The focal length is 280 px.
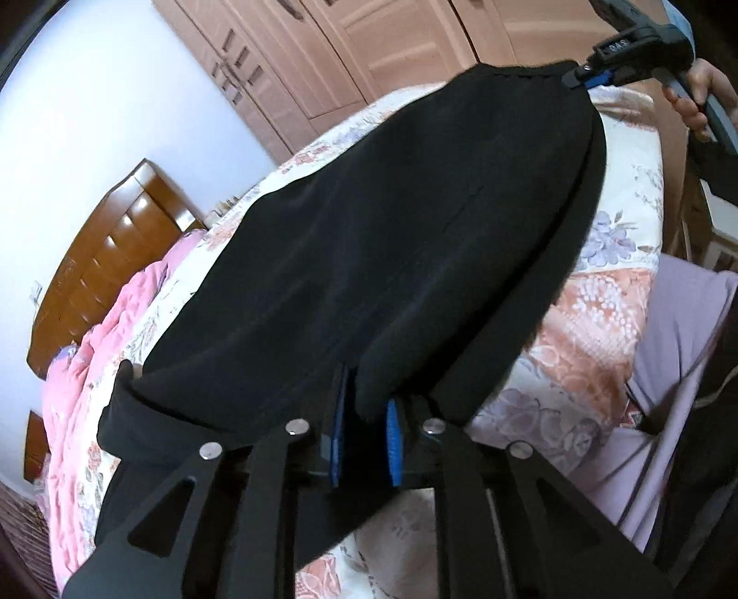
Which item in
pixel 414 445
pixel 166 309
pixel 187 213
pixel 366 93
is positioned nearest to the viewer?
pixel 414 445

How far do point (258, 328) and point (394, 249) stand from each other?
9.8 centimetres

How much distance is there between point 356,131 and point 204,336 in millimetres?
400

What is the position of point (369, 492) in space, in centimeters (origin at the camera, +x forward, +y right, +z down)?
(10.2, 0.1, 8.0)

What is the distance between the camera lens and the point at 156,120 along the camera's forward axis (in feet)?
3.442

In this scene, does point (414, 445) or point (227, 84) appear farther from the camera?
point (227, 84)

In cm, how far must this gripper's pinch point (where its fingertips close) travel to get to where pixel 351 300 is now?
4.7

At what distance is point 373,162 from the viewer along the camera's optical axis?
0.207 metres

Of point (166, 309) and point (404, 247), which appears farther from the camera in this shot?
point (166, 309)

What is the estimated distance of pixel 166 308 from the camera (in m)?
0.363

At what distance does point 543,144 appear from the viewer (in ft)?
0.476

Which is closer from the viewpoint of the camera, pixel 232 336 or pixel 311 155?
pixel 232 336

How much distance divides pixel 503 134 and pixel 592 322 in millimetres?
154

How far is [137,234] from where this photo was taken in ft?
3.871

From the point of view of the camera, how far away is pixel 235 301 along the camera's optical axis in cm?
21.5

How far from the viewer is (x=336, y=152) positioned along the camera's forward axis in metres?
0.385

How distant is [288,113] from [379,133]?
1.052 metres

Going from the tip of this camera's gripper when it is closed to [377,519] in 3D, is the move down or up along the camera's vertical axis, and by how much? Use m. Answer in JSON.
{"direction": "down", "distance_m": 0.061}

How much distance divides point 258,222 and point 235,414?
0.602 feet

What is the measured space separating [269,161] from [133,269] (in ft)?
3.536

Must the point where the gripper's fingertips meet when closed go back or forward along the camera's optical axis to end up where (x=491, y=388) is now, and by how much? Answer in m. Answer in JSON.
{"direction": "back", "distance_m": 0.021}

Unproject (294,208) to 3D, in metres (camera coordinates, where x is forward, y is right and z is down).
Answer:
(0.242, -0.067, -0.086)

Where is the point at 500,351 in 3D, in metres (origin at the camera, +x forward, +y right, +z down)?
(0.112, 0.057, 0.020)

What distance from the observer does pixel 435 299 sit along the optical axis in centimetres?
11.8

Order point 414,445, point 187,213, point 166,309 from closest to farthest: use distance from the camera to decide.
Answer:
point 414,445 < point 166,309 < point 187,213

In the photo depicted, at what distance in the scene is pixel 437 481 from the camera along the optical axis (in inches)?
2.44

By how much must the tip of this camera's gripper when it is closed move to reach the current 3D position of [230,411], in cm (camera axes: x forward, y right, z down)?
(2.1, -8.4, 3.1)
